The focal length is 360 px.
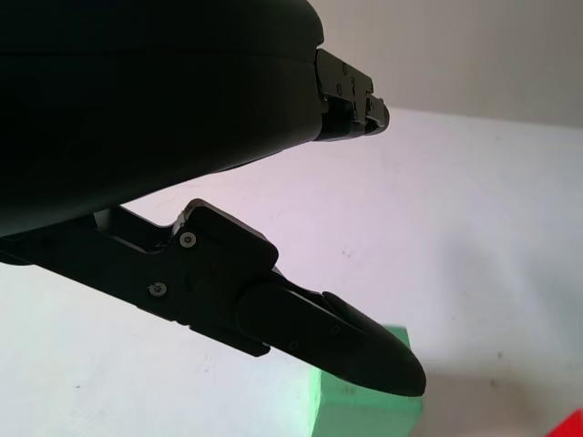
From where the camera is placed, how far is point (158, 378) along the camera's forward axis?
22.5 centimetres

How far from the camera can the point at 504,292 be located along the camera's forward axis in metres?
0.31

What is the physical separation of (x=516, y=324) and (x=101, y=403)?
0.31m

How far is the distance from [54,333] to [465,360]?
0.953ft

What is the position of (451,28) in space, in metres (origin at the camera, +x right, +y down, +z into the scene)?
(0.212, -0.246, 0.466)

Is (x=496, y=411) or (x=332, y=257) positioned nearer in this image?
(x=496, y=411)

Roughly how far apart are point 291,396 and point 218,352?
0.06 m

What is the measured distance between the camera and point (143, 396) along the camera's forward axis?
8.44 inches

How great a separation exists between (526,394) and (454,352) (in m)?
0.05

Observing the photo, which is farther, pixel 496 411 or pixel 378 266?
pixel 378 266

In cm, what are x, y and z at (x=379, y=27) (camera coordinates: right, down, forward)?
(11.8, -25.0, 47.3)

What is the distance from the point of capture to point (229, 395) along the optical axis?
0.717 ft

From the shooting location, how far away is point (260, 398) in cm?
21.9

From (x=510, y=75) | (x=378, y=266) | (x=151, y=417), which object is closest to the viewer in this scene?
(x=151, y=417)

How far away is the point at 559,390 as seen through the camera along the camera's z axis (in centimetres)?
24.2

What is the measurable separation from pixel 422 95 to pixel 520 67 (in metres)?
0.13

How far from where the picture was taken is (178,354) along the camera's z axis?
23.9cm

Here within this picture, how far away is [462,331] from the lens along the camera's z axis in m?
0.28

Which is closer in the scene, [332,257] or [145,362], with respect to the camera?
[145,362]

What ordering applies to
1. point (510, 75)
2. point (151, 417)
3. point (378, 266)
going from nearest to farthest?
point (151, 417) < point (378, 266) < point (510, 75)

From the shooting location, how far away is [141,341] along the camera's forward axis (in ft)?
0.80

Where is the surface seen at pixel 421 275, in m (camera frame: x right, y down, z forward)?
(0.118, 0.054, 0.322)

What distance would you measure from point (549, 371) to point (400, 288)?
0.383 feet
